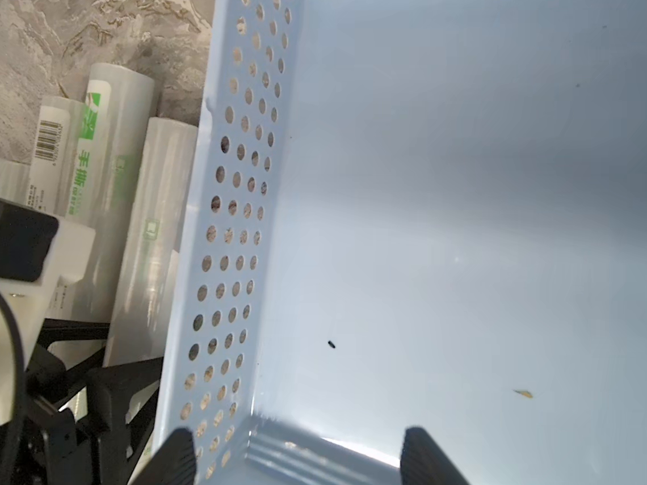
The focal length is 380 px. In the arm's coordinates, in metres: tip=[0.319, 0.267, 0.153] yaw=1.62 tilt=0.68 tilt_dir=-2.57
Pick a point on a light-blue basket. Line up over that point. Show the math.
Light-blue basket: pixel (524, 233)
Going straight down, the gripper lands at: (392, 353)
Gap right in the image ≈ 0.071 m
Gap up in the image ≈ 0.065 m
Image right, in the arm's axes = (cos(yaw), sin(yaw)) = (cos(1.62), sin(1.62)) = (-0.049, 0.999)
Image up, in the arm's axes = (-sin(yaw), cos(yaw)) = (-0.999, -0.049)
Move = gap right × image right + gap up × image up = 0.071 × (-0.049, 0.999) + 0.065 × (-0.999, -0.049) = (-0.068, 0.068) m
Goal = tip + move = (0.319, 0.267) + (-0.068, 0.068) = (0.251, 0.335) m
Distance to move = √((-0.068)² + 0.068²) = 0.096 m
Already lined up (within 0.02 m)? 0.096 ≥ 0.02, so no
